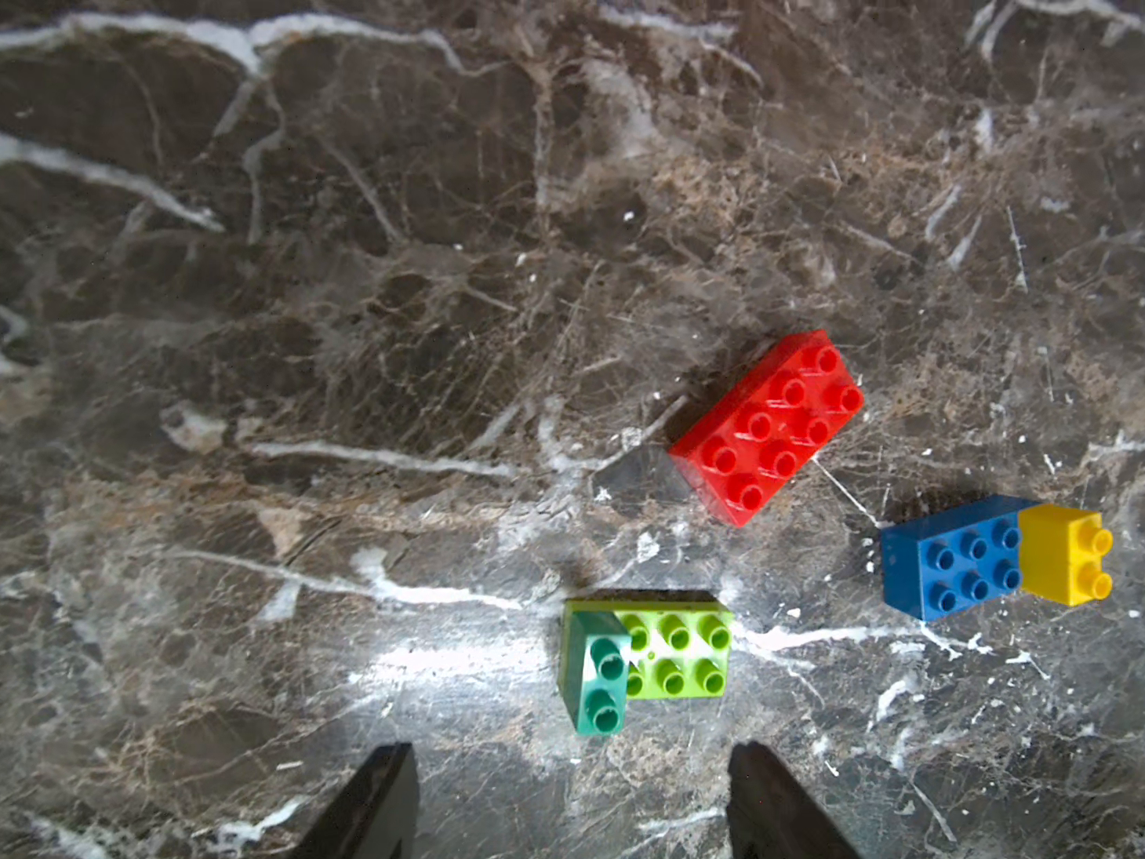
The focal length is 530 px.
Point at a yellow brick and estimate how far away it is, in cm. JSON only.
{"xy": [1065, 537], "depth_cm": 19.7}
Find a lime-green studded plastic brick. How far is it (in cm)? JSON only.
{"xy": [678, 632], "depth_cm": 19.3}
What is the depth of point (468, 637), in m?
0.185
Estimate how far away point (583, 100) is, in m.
0.172
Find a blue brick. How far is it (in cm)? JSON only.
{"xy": [950, 554], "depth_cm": 20.3}
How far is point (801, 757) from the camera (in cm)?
22.6
